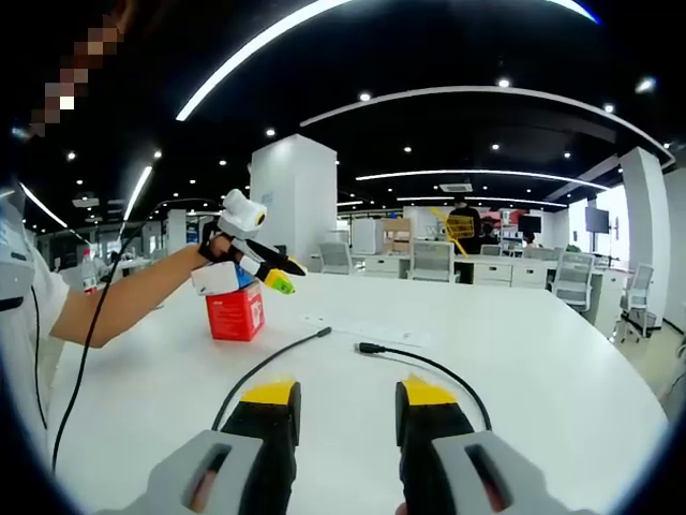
nearest pick (the red box near (236, 313), the surface at (464, 312)):
The red box near (236, 313)
the surface at (513, 363) distance from viewpoint:
26 cm
distance camera to the surface at (299, 227):
307 cm
